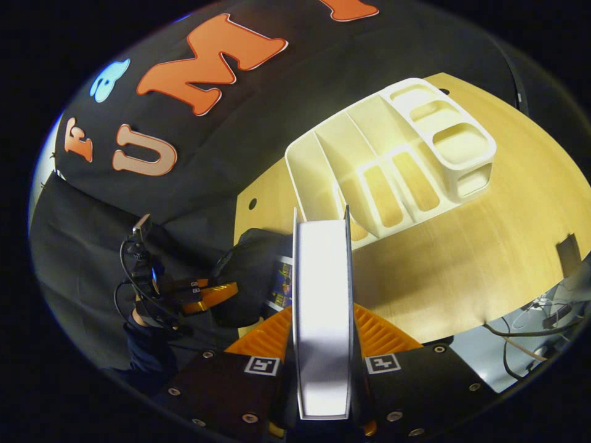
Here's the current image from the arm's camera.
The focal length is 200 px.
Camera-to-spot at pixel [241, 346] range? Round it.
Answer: 9 cm.
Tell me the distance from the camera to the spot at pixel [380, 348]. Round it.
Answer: 7 cm.
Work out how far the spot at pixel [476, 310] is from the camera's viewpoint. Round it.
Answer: 19 cm.
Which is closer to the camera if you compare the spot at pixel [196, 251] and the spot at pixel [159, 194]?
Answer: The spot at pixel [159, 194].
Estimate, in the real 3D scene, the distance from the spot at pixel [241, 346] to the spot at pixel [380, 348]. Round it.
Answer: 7 cm.
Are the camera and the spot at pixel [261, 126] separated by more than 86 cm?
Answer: No.
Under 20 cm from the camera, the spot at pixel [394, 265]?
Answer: No.
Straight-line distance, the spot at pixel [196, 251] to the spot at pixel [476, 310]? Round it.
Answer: 139 cm.
